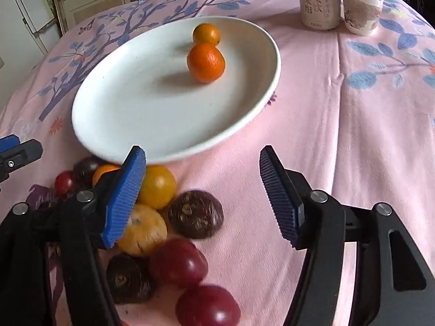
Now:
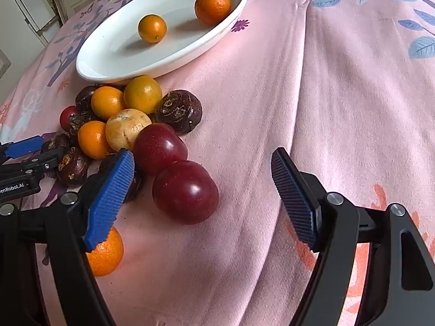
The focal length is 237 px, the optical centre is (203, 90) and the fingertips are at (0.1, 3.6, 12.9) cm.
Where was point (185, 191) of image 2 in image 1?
[209, 317]
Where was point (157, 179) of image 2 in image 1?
[180, 303]
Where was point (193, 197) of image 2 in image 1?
[218, 323]
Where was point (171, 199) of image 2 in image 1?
[194, 322]
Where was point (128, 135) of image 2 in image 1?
[143, 245]
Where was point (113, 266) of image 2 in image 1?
out of view
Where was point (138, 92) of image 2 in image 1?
[149, 186]
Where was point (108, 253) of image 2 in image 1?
out of view
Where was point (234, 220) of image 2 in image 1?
out of view
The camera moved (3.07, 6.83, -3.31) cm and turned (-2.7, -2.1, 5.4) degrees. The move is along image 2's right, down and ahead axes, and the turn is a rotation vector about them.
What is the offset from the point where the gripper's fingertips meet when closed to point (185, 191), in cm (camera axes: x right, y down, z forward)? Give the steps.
In image 1: (209, 317)
Lens distortion: too large to triangulate
Depth by eye ≈ 12.2 cm
Right of the camera ≈ -1.0 cm
Down from the camera ≈ 5.5 cm
Offset = (right, down, depth) - fingertips = (-1.0, 5.5, 12.2) - (0.1, 3.6, 12.9) = (-1.1, 1.9, -0.7) cm
If I closed now, would that point be between the fingertips? maybe
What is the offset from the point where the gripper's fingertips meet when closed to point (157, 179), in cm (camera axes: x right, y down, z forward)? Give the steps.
In image 1: (180, 303)
Lens distortion: too large to triangulate
Depth by eye ≈ 13.5 cm
Right of the camera ≈ -2.8 cm
Down from the camera ≈ 5.4 cm
Offset = (right, down, depth) - fingertips = (-2.8, 5.4, 13.5) - (0.1, 3.6, 12.9) = (-2.9, 1.8, 0.6) cm
If I closed now, would that point be between the fingertips? no
